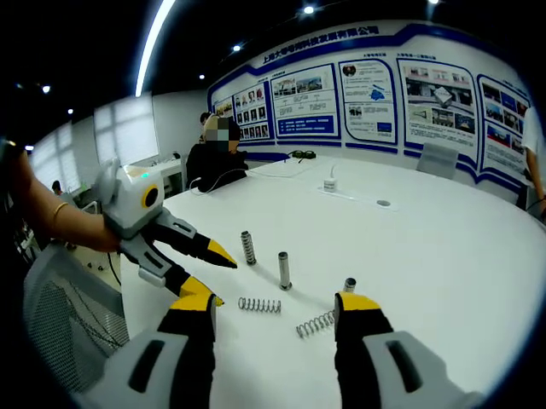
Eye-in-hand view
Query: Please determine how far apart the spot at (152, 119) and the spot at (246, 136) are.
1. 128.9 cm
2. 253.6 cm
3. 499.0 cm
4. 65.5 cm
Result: 2
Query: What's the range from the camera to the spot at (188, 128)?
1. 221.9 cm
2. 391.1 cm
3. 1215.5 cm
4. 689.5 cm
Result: 2
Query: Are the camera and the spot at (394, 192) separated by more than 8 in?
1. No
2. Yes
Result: 2
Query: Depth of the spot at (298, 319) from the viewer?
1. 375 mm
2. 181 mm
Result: 2
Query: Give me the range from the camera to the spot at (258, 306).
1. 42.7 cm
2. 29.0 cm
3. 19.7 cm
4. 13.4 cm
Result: 3
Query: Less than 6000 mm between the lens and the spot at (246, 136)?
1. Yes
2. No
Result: 1
